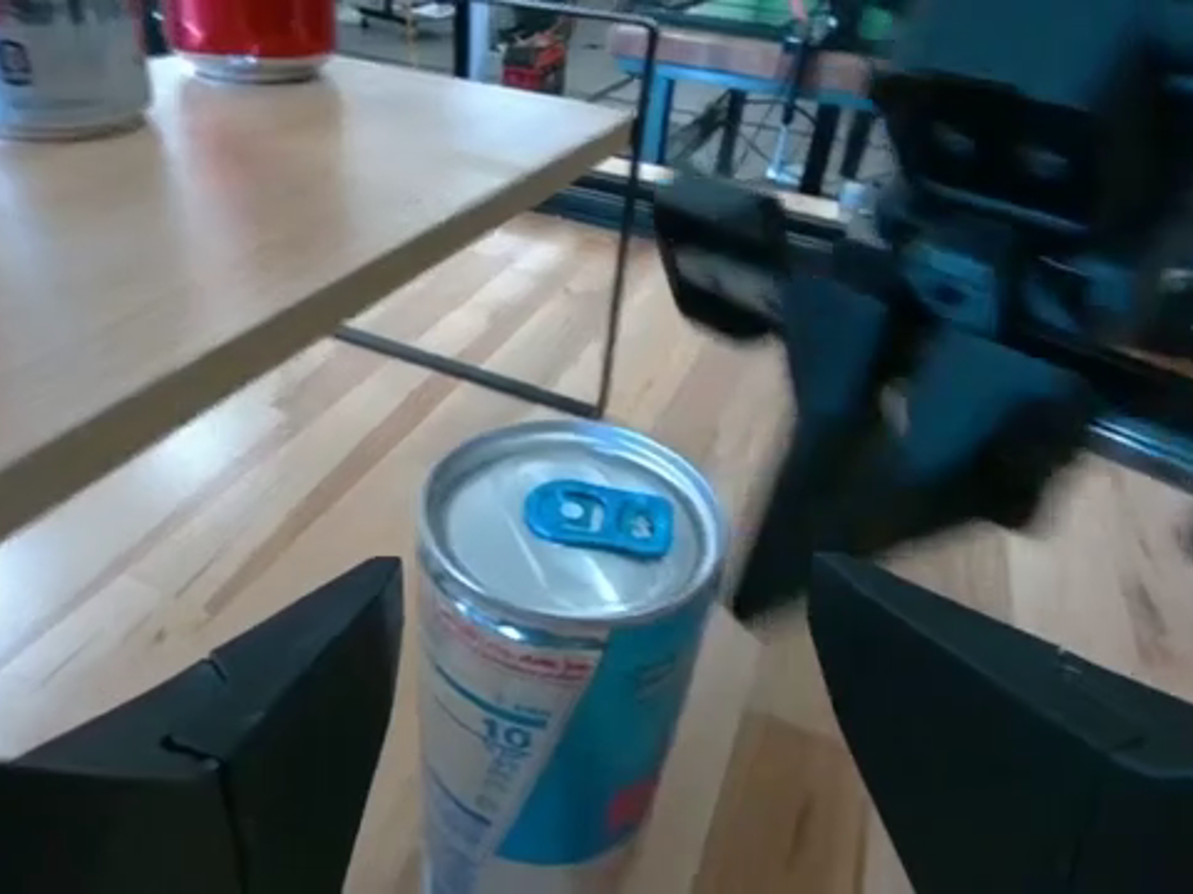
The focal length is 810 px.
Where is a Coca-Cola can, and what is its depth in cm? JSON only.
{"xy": [262, 40], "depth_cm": 30.3}
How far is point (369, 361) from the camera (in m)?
0.434
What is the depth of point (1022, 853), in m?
0.067
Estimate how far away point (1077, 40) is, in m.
0.138
